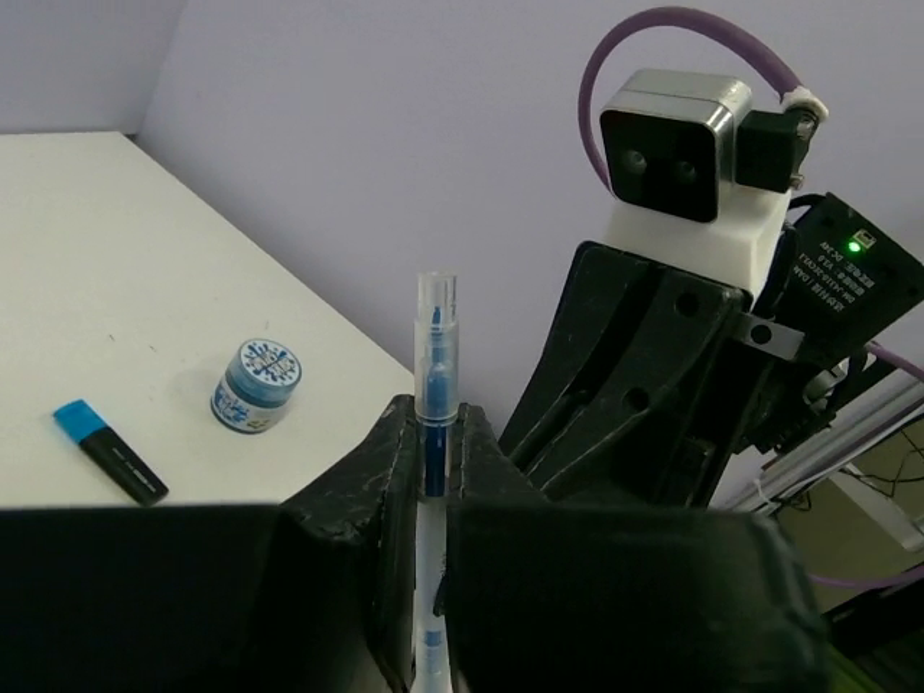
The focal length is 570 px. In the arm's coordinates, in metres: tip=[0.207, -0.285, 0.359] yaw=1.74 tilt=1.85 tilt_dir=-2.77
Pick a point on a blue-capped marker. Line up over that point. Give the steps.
Blue-capped marker: at (75, 417)
Going straight down, the gripper lands: below the image
Error right in the image ≈ -0.146 m
Error up in the image ≈ 0.230 m
Image right, in the arm's axes = (cos(yaw), sin(yaw)) = (cos(1.74), sin(1.74)) = (-0.168, 0.986)
Image up, in the arm's axes = (-sin(yaw), cos(yaw)) = (-0.986, -0.168)
Move = error right · image right + error up · image up = -0.146 · (-0.168, 0.986) + 0.230 · (-0.986, -0.168) = (-0.202, -0.183) m
Goal = tip + move = (0.207, -0.285) + (-0.202, -0.183) = (0.005, -0.468) m
Distance to move = √((-0.202)² + (-0.183)²) = 0.273 m
Already lined up (within 0.02 m)? 0.273 ≥ 0.02, so no
